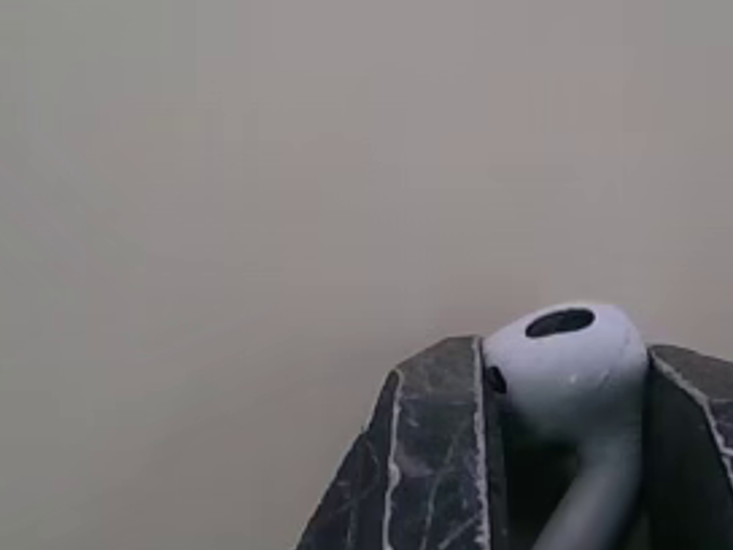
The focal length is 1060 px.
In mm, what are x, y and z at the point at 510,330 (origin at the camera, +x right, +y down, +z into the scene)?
(13, 5, 92)

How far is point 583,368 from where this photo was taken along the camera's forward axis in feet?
0.291

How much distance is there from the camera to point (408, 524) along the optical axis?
6.7cm

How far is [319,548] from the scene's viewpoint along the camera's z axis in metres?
0.068

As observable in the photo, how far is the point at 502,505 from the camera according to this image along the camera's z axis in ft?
0.228

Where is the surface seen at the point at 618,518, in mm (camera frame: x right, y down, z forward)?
(22, 21, 90)

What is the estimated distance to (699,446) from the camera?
75 millimetres

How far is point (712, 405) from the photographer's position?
7.6 centimetres

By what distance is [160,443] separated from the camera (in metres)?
0.099

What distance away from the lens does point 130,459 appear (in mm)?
98

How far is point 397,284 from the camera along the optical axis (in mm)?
107
